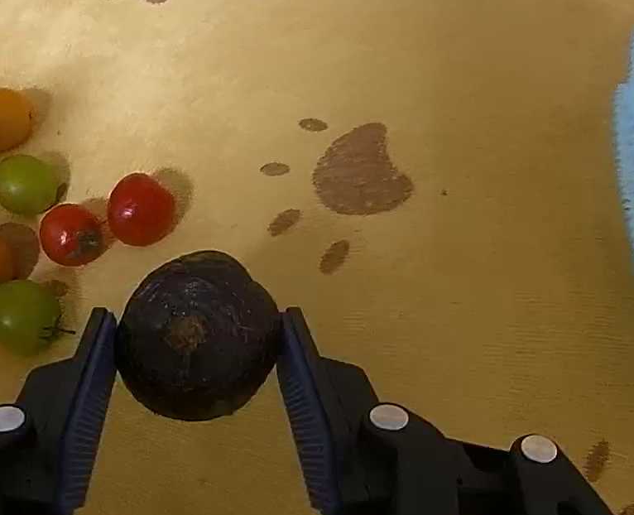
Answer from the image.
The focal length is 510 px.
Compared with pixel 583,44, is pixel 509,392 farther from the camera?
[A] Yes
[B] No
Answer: B
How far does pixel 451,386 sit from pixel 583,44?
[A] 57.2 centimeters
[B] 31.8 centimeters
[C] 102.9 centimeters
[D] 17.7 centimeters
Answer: D
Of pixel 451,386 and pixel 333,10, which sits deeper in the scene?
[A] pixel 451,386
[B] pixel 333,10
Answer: B
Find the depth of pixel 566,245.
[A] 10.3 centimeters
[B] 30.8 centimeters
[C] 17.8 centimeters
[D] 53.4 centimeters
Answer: C
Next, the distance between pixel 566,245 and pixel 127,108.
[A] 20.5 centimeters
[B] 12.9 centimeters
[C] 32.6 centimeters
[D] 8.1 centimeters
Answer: A
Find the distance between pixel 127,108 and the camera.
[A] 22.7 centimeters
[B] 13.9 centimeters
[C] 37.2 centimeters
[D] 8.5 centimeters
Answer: A
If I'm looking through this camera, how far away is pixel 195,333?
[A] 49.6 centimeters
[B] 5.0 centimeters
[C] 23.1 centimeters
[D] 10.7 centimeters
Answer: D
